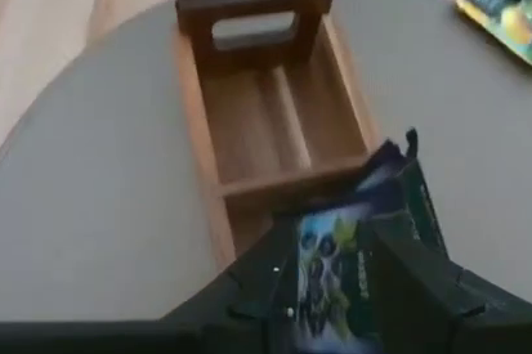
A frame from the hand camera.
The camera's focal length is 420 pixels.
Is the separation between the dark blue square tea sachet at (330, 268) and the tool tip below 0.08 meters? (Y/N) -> Y.
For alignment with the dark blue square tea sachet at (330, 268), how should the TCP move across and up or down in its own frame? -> Right: 0.001 meters, down: 0.030 meters.
